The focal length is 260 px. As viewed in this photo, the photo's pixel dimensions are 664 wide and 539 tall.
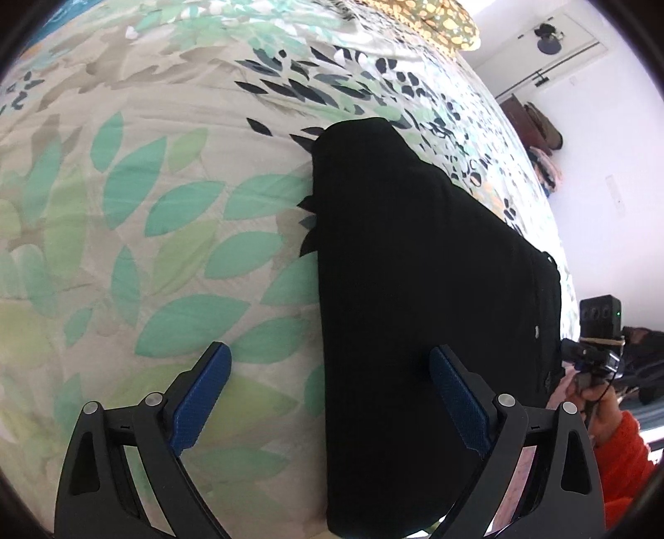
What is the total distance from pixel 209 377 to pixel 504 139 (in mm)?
867

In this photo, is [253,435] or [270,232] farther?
[270,232]

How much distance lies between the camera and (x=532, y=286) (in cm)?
18.4

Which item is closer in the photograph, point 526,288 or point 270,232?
point 270,232

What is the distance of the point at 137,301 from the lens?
96 mm

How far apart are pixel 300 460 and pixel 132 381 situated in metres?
0.091

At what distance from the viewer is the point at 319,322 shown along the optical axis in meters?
0.137

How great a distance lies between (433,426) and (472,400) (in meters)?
0.056

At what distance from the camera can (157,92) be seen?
0.409 ft

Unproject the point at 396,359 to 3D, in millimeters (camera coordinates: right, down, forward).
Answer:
(34, 42, 119)

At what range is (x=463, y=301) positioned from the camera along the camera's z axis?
0.146 m

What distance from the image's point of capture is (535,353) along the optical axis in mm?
168

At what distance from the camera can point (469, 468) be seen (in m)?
0.112

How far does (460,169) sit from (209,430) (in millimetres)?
393

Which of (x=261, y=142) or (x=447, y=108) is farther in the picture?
(x=447, y=108)

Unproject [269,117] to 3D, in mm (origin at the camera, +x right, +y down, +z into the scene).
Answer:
(-46, -122, 168)

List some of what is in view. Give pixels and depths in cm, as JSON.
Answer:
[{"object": "black folded pants", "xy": [415, 257], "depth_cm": 13.8}, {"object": "leaf-printed bedspread", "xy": [137, 199], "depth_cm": 10.6}]

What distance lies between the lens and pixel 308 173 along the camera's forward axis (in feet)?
0.541
